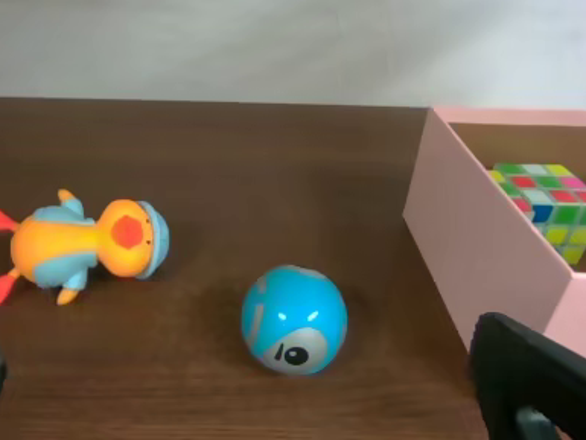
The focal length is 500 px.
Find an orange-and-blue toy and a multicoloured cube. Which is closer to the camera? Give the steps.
Orange-and-blue toy: pixel (61, 241), depth ≈ 31.2 cm
Multicoloured cube: pixel (545, 189), depth ≈ 35.6 cm
Depths: 31.2 < 35.6
Answer: orange-and-blue toy
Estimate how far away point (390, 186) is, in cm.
46.6
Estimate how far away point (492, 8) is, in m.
0.569
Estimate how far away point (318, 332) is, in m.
0.256
